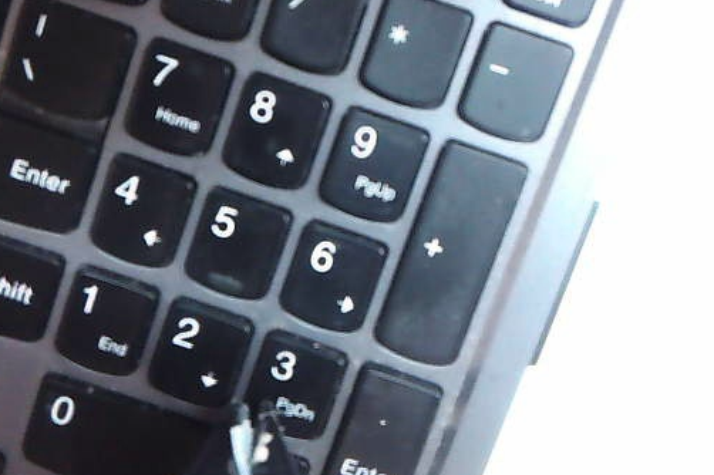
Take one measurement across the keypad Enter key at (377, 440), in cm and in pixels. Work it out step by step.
Physical span ≈ 1.3 cm
Edges: (342, 427), (420, 456)
Apparent span = √((420 - 342)² + (456 - 427)²) = 83 px
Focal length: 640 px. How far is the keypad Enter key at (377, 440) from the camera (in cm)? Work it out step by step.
Depth = focal length × physical span / apparent span = 640 × 1.3 / 83 = 10.0 cm
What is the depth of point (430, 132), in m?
0.099
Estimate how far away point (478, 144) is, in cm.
9.9
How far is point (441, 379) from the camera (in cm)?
10.2
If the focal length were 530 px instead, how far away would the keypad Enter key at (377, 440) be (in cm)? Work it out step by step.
Depth = focal length × physical span / apparent span = 530 × 1.3 / 83 = 8.3 cm
